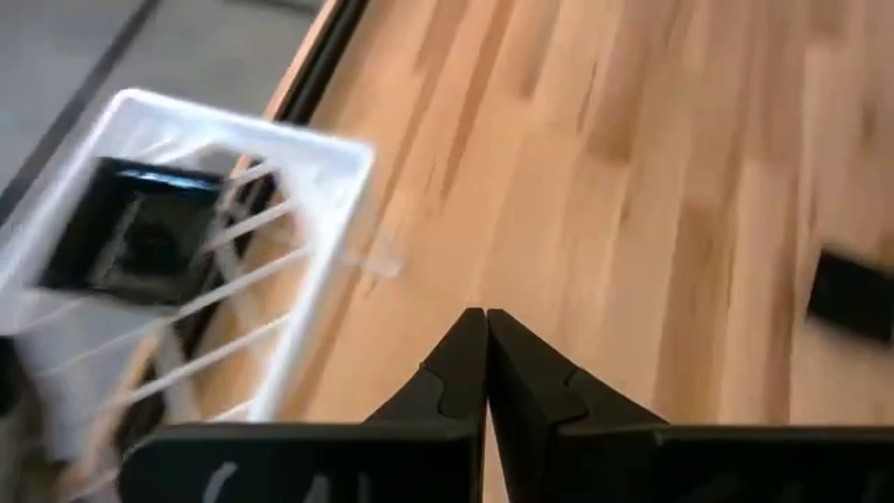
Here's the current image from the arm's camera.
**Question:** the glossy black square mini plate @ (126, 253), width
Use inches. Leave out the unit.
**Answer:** 2.2

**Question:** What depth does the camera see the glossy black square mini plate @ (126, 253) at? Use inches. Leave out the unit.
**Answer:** 7.2

